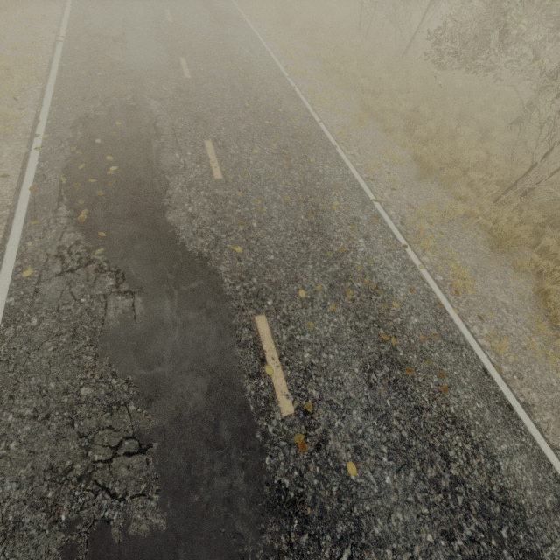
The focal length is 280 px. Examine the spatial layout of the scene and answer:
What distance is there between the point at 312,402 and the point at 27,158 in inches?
291

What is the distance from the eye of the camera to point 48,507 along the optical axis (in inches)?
116

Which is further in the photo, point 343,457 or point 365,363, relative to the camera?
point 365,363

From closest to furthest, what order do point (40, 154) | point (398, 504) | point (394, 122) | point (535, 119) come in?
1. point (398, 504)
2. point (40, 154)
3. point (394, 122)
4. point (535, 119)

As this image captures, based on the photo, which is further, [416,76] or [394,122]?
[416,76]

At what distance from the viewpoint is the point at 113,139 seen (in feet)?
21.3

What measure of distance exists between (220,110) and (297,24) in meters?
9.25

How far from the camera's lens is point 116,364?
379 centimetres

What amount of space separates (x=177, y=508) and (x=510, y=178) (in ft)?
37.6

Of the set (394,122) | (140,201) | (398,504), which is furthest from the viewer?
(394,122)

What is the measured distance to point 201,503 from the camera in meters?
3.10

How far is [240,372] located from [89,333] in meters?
2.21

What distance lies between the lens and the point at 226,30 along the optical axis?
11828mm

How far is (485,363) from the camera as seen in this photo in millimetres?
4809

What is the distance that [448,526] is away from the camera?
3.35 m

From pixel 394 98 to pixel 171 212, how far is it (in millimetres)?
10036

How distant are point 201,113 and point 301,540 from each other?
905 cm

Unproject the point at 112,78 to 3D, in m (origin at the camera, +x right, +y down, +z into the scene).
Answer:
(-4.82, -5.81, 8.06)

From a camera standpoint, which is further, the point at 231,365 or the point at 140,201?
the point at 140,201

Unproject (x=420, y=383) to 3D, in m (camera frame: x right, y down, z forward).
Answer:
(2.17, 1.60, 4.33)

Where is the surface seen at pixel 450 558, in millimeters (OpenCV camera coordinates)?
(1929, 3159, 3174)

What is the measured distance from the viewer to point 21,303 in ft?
13.5

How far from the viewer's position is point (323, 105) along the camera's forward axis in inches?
386
